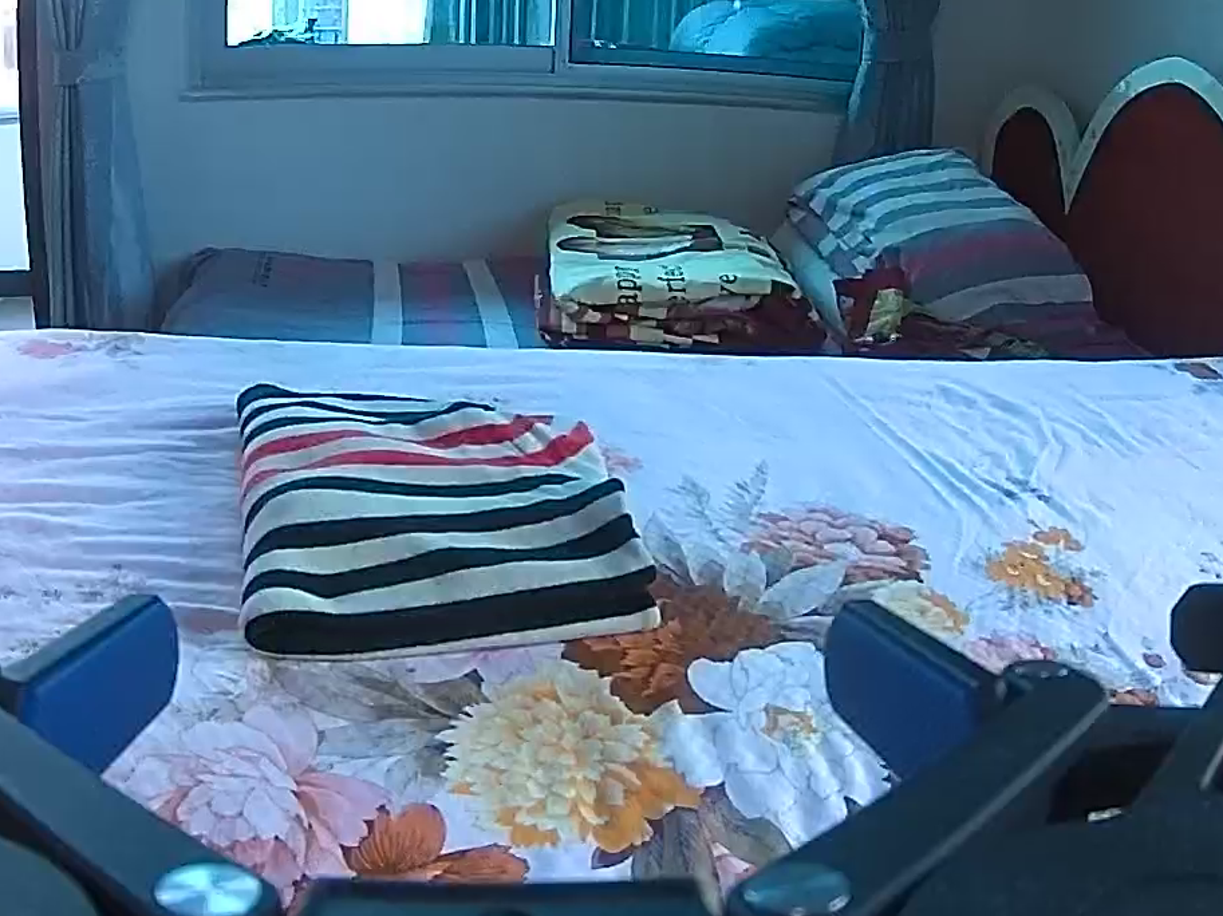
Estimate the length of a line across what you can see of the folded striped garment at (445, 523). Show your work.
True span ≈ 21.8 cm
Opposite edges: (241, 521), (635, 526)
Span in the image = sqrt((635 - 241)^2 + (526 - 521)^2) = 394 px
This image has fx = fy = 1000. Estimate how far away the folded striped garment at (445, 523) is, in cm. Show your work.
Distance = focal length * true span / span in the image = 1000 * 21.8 / 394 = 55.3 cm
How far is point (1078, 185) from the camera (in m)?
2.008
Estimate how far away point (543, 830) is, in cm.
37.9
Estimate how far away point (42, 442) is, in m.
0.699
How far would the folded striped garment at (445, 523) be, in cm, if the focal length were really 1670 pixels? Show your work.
Distance = focal length * true span / span in the image = 1670 * 21.8 / 394 = 92.4 cm
